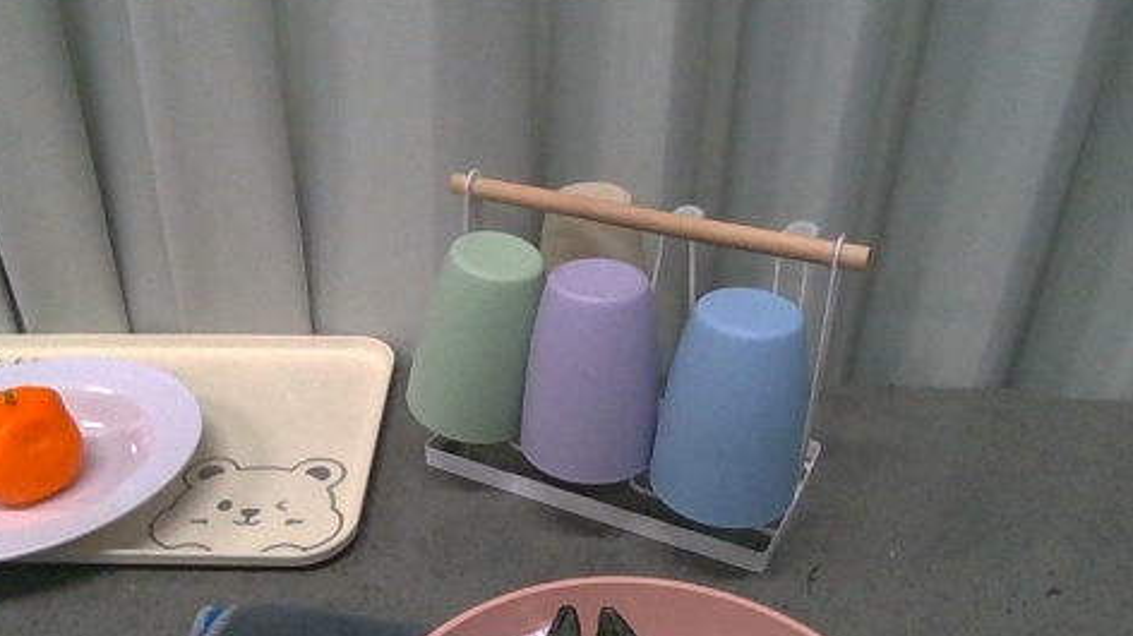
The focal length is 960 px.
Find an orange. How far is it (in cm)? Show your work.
Location: (15, 440)
Edges: (16, 387), (16, 505)
Apparent size = 505 - 387 = 118 px
True size ≈ 7.3 cm
Depth = focal length · true size / apparent size = 960 · 7.3 / 118 = 59.4 cm
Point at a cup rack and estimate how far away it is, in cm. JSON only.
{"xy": [630, 507], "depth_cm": 57.6}
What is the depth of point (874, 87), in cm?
63.3
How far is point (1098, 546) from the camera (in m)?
0.567
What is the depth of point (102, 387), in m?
0.665
